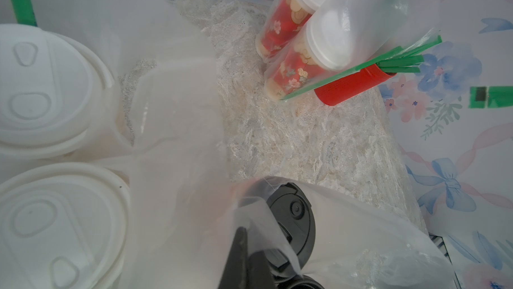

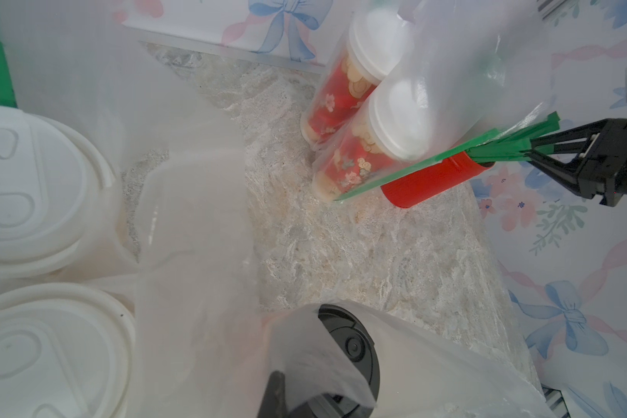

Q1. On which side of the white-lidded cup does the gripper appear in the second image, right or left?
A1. right

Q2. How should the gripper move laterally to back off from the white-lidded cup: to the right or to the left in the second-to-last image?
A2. right

